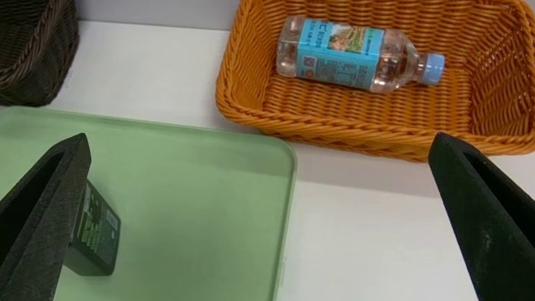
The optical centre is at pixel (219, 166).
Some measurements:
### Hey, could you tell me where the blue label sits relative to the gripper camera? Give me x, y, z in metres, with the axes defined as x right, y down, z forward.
(0.127, -0.127, 0.469)

